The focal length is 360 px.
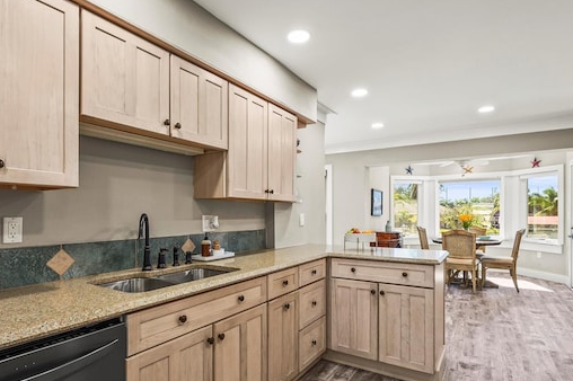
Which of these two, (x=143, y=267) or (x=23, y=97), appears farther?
(x=143, y=267)

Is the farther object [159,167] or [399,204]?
[399,204]

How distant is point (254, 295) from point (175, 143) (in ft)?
3.49

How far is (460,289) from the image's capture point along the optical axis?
5883 mm

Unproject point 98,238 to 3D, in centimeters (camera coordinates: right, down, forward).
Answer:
(-106, 27, 195)

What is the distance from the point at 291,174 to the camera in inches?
127

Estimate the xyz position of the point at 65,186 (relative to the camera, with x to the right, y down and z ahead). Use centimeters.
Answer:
(-95, -2, 150)

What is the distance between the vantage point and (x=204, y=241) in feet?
8.16

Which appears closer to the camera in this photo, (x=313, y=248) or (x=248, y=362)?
(x=248, y=362)

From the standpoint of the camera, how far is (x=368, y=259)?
2807mm

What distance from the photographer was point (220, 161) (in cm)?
249

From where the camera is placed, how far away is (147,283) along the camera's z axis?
6.47ft

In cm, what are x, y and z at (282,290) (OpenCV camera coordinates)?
(-3, 67, 235)

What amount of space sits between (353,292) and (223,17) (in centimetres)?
224

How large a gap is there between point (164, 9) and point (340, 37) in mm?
1288

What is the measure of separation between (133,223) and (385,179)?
6885 mm

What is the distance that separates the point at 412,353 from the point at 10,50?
2.93m

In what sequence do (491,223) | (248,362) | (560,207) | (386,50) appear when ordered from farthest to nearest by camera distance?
(491,223), (560,207), (386,50), (248,362)

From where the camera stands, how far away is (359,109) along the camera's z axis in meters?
4.52

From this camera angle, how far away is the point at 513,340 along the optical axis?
3.55m

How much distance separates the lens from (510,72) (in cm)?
339

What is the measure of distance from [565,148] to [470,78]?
2.42 metres

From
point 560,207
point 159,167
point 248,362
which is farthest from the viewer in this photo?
point 560,207
